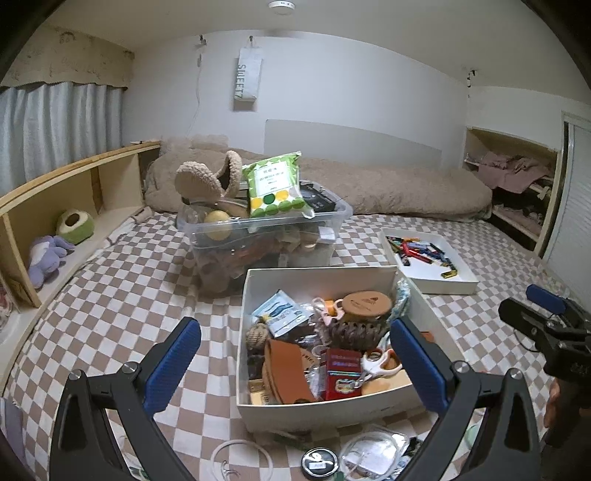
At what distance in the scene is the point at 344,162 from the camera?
1.090 metres

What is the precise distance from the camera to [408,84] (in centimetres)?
95.7

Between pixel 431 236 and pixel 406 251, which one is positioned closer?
pixel 406 251

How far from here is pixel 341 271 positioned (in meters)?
0.427

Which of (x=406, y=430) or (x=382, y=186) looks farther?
(x=382, y=186)

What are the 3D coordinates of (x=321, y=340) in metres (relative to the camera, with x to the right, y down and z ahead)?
(0.044, 0.136, 0.337)

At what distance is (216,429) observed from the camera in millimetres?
234

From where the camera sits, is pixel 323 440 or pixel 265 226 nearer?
pixel 323 440

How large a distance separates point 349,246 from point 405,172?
635 mm

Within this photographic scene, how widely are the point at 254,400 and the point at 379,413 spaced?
0.172m

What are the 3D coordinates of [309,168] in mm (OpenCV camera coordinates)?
(79, -403, 1027)

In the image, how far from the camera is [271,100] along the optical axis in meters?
0.985

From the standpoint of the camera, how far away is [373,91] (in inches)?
38.77

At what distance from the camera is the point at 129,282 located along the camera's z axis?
1.549ft

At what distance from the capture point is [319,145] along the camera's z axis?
1129 millimetres

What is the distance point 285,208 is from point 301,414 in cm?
34.1

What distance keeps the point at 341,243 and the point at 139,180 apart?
88.4 centimetres
